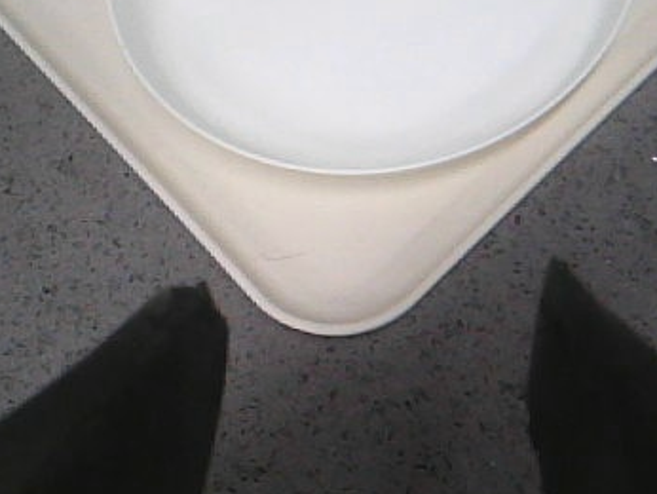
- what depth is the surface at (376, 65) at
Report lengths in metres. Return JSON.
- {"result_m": 0.312}
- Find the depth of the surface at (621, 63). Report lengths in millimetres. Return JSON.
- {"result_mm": 300}
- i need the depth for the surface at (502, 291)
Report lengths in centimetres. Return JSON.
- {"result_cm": 28.2}
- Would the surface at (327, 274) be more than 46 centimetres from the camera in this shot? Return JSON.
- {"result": false}
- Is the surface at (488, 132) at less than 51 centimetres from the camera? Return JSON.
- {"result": true}
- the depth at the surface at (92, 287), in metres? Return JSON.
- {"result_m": 0.303}
